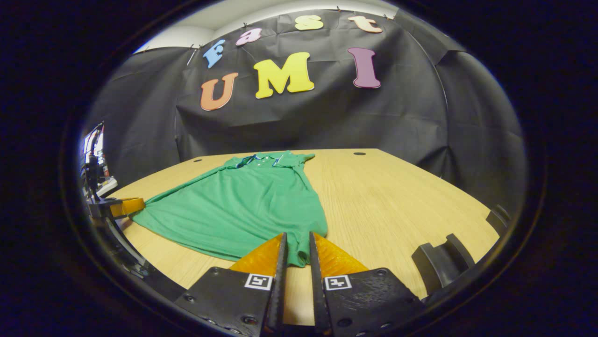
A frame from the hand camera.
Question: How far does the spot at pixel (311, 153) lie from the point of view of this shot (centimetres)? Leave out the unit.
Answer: 60.6

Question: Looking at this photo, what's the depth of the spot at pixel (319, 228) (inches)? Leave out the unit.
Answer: 7.2

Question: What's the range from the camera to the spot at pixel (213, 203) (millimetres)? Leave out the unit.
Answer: 260

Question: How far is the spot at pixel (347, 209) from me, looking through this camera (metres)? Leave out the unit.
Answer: 0.238

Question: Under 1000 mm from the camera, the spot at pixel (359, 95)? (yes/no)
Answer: yes

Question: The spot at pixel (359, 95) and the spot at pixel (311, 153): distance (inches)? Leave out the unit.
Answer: 17.1

